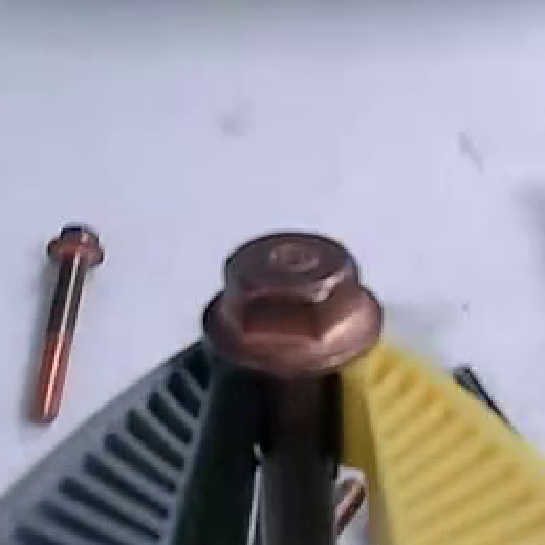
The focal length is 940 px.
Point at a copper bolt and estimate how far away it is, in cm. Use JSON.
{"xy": [76, 250], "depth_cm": 34.0}
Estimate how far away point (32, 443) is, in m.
0.303
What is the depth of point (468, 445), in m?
0.104
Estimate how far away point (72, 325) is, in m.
0.328
